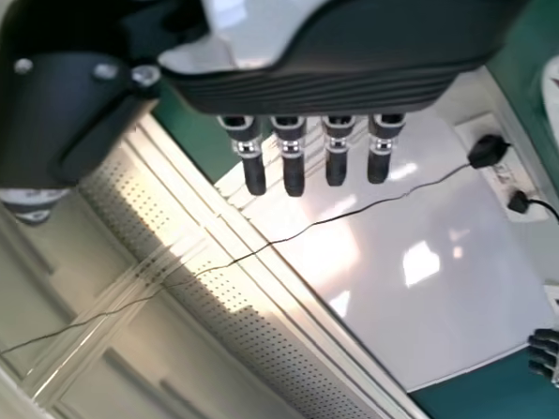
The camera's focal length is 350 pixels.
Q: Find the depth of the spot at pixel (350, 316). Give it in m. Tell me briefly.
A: 0.828 m.
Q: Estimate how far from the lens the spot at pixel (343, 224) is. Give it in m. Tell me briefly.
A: The spot at pixel (343, 224) sits about 0.731 m away.
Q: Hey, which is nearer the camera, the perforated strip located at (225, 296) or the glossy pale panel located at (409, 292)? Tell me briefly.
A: The glossy pale panel is closer to the camera.
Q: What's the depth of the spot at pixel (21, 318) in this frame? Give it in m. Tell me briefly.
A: 0.614 m or so.
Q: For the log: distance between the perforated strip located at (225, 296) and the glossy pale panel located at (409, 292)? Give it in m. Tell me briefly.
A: I'd say 0.459 m.
